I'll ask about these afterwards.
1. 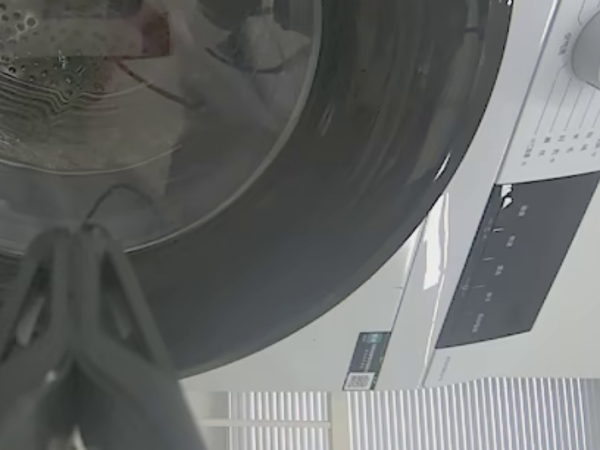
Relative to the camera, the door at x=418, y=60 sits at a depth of 41.7 cm.
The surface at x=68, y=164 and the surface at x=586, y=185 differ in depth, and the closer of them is the surface at x=68, y=164.
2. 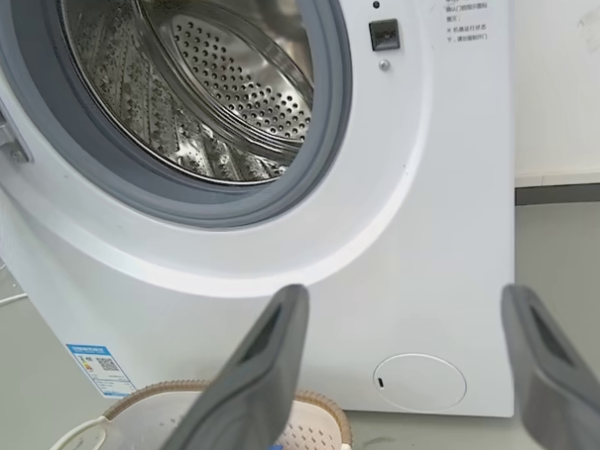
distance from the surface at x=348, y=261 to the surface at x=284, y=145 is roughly 36.4 cm
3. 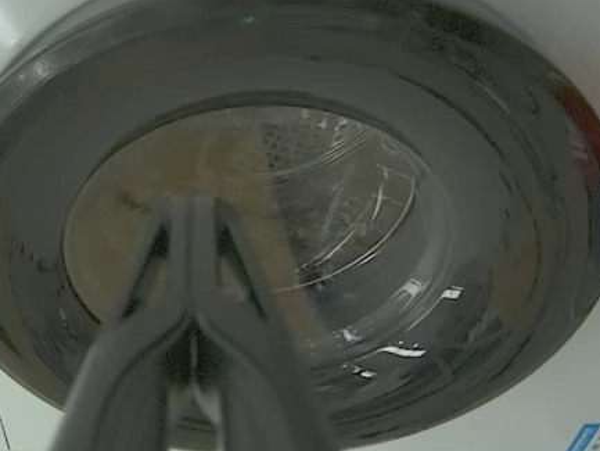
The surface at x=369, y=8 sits 36.0 cm from the camera.
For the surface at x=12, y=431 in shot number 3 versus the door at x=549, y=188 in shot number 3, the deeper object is the surface at x=12, y=431 in shot number 3.
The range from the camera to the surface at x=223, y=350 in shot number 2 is 62.2 cm.
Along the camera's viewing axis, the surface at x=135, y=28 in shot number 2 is 80.1 cm out.
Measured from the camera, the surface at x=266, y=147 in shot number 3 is 52.2 cm away.
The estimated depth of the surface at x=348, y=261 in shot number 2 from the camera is 50.1 cm.
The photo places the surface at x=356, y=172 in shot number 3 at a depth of 56.2 cm.
